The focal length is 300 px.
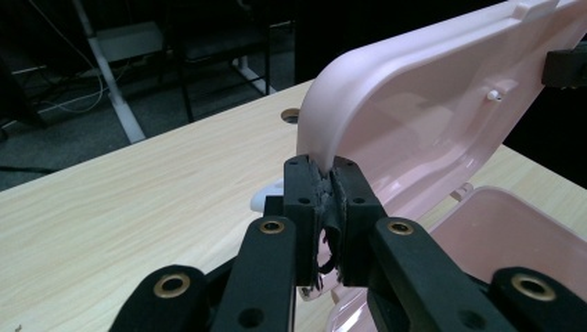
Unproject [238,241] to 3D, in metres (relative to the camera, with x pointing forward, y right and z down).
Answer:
(0.365, -0.066, 0.091)

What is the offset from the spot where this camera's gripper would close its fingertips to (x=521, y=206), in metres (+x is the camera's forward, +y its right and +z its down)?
(0.149, 0.191, 0.028)

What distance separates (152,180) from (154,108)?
1361 millimetres

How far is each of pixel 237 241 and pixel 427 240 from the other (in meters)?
0.322

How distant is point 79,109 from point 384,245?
1.937 m

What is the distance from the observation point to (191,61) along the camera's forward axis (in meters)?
1.201

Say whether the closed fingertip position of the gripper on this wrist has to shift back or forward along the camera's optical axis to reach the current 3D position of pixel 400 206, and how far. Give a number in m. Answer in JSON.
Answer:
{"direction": "forward", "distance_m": 0.124}

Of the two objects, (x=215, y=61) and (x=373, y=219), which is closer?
(x=373, y=219)

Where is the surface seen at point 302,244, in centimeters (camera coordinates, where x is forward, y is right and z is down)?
(8.0, 0.2, 2.1)

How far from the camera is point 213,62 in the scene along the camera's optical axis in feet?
4.141

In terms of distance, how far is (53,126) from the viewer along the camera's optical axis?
148.6cm

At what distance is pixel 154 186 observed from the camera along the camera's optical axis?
42.3 centimetres

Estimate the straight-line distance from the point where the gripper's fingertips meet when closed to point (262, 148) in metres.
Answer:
0.382

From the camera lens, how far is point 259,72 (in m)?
1.963

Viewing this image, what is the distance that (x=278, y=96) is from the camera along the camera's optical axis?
60.6 cm

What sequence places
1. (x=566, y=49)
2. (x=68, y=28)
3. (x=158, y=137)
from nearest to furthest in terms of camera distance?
1. (x=566, y=49)
2. (x=158, y=137)
3. (x=68, y=28)

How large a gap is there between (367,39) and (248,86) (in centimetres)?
86.4

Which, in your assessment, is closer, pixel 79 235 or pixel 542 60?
pixel 542 60

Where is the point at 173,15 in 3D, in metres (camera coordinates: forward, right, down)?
(1.132, -0.454, -0.571)

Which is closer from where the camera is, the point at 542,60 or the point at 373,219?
the point at 373,219

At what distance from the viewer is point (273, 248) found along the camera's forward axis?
0.065 metres

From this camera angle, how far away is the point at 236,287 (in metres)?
0.055

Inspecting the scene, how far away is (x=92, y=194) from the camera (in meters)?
0.407

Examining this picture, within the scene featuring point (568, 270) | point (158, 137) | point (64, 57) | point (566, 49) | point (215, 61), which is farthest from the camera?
point (64, 57)

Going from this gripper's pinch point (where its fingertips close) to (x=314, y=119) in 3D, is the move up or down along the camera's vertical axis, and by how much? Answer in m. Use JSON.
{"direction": "up", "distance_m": 0.024}

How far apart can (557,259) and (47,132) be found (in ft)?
6.175

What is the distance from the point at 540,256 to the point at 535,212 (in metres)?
0.045
